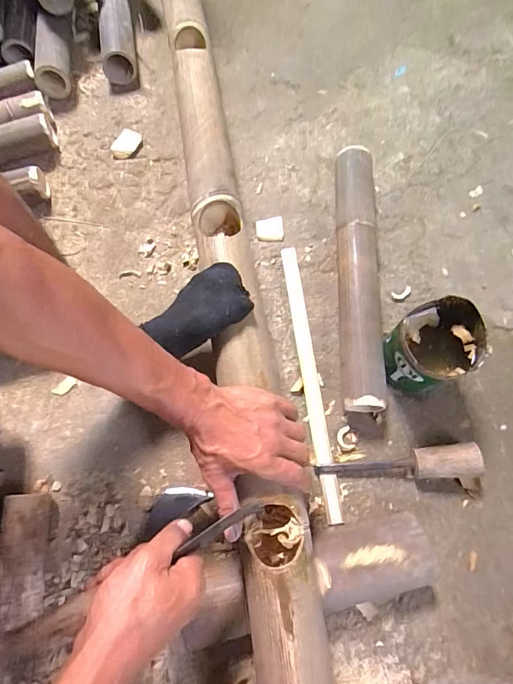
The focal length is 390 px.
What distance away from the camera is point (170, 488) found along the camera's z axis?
0.528m

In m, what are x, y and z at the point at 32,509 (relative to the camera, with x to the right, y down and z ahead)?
(-0.274, 0.204, 0.476)

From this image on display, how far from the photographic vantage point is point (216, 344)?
48.6 cm

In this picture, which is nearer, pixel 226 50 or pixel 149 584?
pixel 149 584

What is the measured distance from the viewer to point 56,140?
726 millimetres

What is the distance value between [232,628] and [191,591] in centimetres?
17.0

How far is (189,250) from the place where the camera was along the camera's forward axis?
2.128ft

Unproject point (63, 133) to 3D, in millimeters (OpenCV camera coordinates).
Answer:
(-373, -403, 748)

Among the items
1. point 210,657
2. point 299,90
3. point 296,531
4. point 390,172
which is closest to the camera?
point 296,531

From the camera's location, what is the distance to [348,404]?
51.3 centimetres

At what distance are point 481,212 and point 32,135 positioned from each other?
30.79 inches

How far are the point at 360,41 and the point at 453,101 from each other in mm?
255

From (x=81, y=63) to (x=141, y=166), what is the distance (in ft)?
1.040

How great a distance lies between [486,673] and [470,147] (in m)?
0.769

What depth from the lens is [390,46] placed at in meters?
0.784

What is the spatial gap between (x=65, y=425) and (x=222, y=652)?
352mm

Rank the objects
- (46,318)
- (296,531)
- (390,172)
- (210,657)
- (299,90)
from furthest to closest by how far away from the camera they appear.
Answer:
(299,90), (390,172), (210,657), (296,531), (46,318)

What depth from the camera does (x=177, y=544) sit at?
0.337 m

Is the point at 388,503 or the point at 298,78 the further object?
the point at 298,78

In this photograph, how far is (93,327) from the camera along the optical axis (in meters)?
0.314

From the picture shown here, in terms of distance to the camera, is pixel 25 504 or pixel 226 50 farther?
pixel 226 50

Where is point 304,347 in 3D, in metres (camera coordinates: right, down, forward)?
(0.071, 0.009, 0.583)

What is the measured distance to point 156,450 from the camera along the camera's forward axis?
21.38 inches
